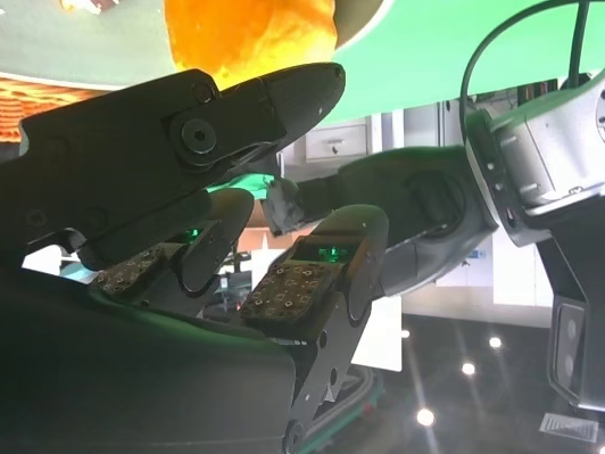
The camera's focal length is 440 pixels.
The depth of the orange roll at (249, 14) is 15.5 cm.
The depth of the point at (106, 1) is 22.1 cm.
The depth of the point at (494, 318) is 456.5 cm.
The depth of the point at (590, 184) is 16.3 cm.
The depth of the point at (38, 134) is 6.6 cm.
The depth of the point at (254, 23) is 15.5 cm.
